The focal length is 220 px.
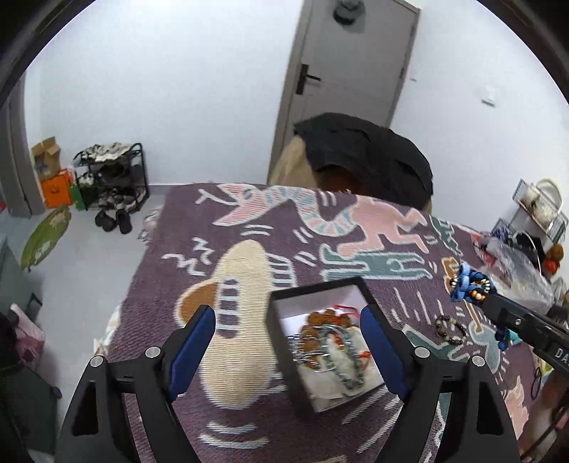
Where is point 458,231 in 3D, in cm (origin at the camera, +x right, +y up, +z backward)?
(48.7, 4.5, -47.8)

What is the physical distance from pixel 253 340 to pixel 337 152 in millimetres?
505

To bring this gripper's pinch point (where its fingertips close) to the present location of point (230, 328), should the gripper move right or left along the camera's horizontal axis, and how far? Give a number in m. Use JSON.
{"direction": "left", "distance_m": 0.059}

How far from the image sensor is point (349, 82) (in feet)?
3.90

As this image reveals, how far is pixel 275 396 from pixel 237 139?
159.1cm

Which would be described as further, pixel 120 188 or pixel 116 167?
pixel 120 188

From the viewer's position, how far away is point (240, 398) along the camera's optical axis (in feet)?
0.54

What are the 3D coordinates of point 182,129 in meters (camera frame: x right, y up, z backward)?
(-0.748, 0.845, -1.280)

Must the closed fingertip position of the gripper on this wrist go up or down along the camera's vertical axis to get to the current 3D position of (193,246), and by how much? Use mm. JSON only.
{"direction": "up", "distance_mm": 37}

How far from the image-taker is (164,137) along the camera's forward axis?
4.211ft

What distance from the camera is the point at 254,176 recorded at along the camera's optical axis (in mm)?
1662

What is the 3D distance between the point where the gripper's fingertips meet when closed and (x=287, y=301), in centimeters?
8.3

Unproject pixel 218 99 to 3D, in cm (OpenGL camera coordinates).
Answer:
(-46.1, 100.4, -118.8)

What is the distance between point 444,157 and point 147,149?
203.2cm

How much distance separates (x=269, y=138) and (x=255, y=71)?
0.53 meters

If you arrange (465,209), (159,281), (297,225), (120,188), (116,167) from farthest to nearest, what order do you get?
1. (120,188)
2. (116,167)
3. (465,209)
4. (297,225)
5. (159,281)

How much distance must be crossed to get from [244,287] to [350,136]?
0.52 metres

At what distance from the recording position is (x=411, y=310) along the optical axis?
0.908 feet

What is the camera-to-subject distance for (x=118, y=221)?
4.022ft

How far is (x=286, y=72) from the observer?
111.6 cm

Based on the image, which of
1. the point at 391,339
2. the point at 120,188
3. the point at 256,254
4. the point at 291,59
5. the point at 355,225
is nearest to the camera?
the point at 391,339

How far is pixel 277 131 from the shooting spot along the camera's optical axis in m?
1.42

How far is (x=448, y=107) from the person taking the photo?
32.69 inches

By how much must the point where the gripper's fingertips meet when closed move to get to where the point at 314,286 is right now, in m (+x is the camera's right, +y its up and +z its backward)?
(0.028, -0.003, -0.082)

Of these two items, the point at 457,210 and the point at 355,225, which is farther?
the point at 457,210

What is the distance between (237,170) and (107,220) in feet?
3.54

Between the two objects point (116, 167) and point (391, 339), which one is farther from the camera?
point (116, 167)
